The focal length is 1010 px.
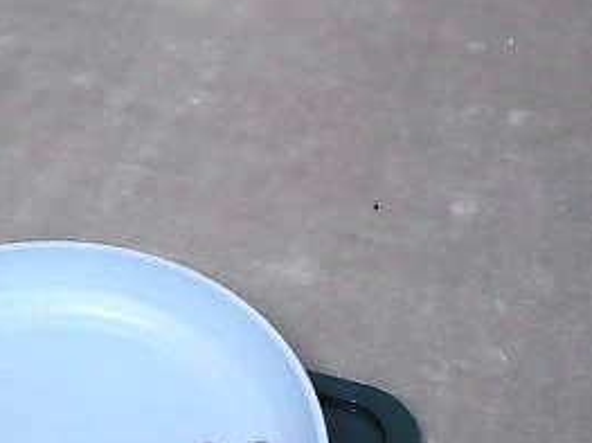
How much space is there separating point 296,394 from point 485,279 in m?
0.129

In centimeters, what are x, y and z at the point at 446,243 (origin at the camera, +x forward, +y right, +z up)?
(46.6, 6.8, -1.0)

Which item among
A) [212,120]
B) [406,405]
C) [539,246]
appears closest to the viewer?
[406,405]

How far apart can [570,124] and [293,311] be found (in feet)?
0.669

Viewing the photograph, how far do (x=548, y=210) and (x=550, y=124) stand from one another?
72 mm

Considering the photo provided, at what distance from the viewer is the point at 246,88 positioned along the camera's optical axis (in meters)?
0.555

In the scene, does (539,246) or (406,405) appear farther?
(539,246)

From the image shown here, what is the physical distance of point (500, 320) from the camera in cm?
43.1

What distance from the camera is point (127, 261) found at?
0.397 m

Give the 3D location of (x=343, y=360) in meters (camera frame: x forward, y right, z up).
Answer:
(0.408, 0.019, -0.056)

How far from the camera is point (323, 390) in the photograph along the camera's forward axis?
0.385 m

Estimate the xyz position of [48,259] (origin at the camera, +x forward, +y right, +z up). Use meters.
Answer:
(0.396, -0.098, -0.015)

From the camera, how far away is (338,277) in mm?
445

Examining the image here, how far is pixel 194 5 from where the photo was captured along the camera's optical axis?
24.44 inches

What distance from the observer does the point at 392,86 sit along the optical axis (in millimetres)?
563

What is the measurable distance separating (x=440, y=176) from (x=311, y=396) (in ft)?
0.606

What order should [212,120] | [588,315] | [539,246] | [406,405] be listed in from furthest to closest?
[212,120] → [539,246] → [588,315] → [406,405]

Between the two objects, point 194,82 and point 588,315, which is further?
point 194,82

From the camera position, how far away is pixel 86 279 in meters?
0.398

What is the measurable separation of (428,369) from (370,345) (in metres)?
0.025

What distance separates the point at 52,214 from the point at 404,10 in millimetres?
272

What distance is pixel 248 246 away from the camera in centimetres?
45.7
